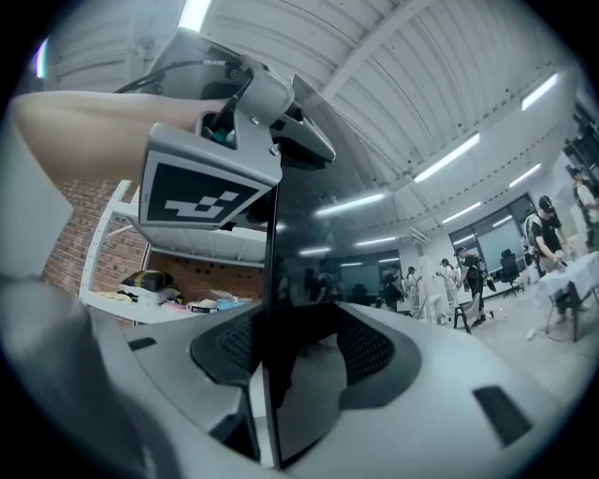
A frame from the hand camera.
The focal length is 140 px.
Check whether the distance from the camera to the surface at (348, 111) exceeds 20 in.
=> Yep
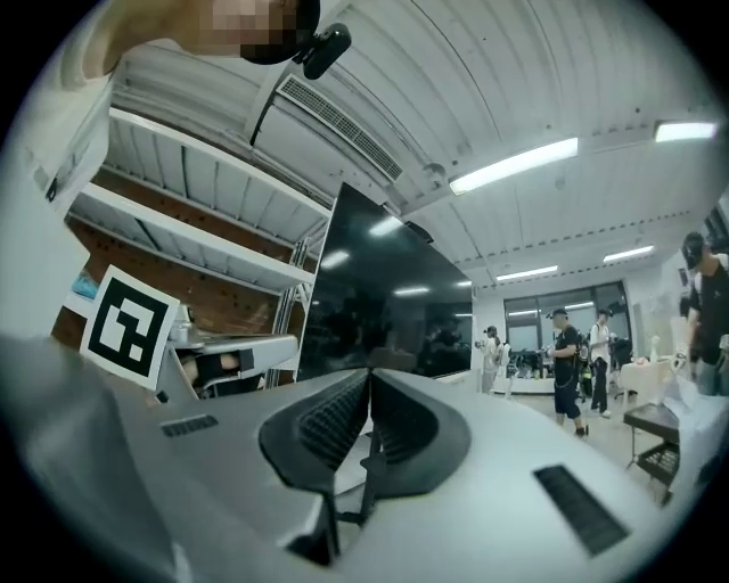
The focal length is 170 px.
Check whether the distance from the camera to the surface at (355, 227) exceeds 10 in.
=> Yep
